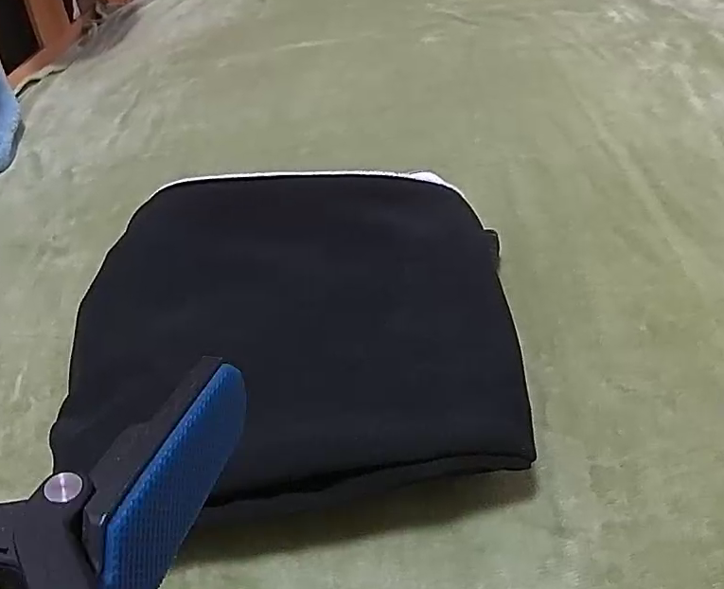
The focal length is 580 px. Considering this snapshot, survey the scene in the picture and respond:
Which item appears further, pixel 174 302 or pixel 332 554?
pixel 174 302

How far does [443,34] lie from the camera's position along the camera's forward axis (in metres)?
0.766

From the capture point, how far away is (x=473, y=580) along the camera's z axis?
0.975 feet

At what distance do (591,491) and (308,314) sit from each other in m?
0.202

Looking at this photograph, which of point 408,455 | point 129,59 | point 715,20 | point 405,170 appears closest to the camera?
point 408,455

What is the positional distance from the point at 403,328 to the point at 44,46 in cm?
108.9

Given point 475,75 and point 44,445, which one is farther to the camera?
point 475,75

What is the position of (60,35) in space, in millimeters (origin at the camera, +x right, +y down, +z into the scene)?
(-681, -507, 1052)

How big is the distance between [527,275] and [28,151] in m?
0.771

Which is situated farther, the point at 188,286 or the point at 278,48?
the point at 278,48

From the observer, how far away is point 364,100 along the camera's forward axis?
0.672m

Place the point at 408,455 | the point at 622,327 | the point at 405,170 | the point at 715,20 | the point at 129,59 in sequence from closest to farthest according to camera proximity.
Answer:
1. the point at 408,455
2. the point at 622,327
3. the point at 405,170
4. the point at 715,20
5. the point at 129,59

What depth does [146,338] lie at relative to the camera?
38.1 centimetres

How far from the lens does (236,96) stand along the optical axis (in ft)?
2.459

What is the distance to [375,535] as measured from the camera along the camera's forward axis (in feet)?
1.076

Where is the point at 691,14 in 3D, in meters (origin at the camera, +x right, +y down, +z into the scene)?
(0.478, -0.408, 0.691)

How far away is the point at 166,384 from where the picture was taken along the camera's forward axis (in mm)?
350

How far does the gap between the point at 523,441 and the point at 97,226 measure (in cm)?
51.0

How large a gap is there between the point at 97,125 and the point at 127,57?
0.827 ft

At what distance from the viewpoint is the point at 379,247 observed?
39.3 centimetres

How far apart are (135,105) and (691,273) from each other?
77.0 cm

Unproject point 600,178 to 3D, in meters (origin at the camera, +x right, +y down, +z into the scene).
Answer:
(0.217, -0.104, 0.496)

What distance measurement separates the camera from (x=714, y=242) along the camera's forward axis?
1.352ft
